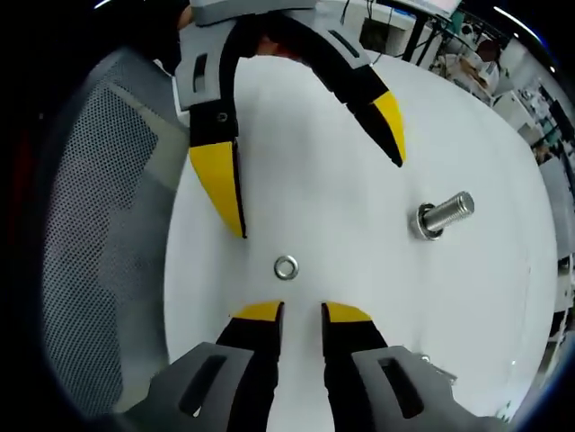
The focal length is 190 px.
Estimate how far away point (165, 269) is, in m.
0.143
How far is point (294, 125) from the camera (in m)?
0.187
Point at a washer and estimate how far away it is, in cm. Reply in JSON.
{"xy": [286, 265], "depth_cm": 14.6}
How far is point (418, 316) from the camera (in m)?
0.132
